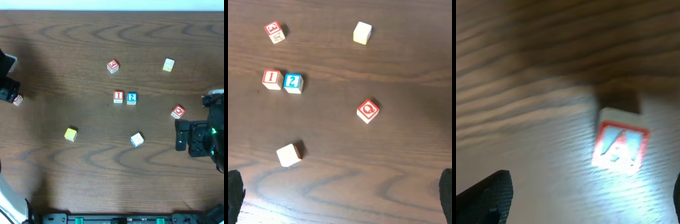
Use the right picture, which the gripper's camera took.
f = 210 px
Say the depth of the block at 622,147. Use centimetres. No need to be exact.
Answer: 13 centimetres
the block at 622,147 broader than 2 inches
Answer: nope
